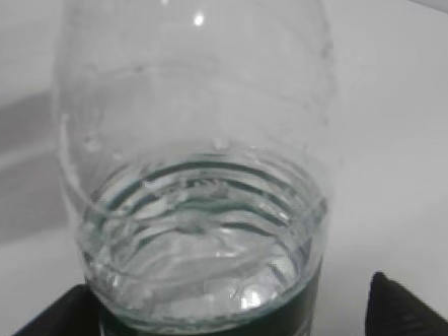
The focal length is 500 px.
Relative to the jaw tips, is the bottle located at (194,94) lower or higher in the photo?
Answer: Higher
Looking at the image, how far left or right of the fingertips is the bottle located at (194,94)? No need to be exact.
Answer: Left by 2 cm
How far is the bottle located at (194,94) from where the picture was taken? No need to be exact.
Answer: Approximately 34 cm
